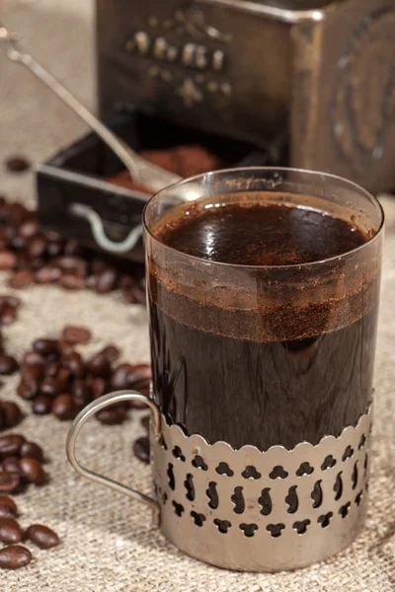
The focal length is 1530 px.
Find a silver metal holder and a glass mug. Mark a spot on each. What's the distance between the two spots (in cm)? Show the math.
Silver metal holder: pixel (251, 494), depth ≈ 45.0 cm
Glass mug: pixel (257, 381), depth ≈ 43.3 cm
Gap across the image ≈ 3.4 cm
Depth gap = 45.0 - 43.3 = 1.7 cm
Straight-line distance = sqrt(gap across the image^2 + depth gap^2) = sqrt(3.4^2 + 1.7^2) = 3.8 cm
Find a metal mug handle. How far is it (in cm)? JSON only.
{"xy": [82, 422], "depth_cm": 44.7}
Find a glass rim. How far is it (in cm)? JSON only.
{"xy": [269, 169], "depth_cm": 46.5}
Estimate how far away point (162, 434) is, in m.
0.463
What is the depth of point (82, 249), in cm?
66.4
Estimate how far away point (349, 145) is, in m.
0.660
